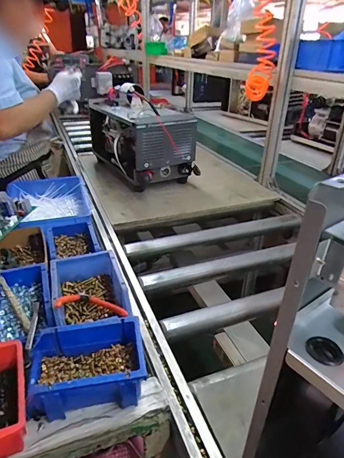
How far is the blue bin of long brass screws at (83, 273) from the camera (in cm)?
59.7
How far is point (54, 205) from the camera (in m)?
0.885
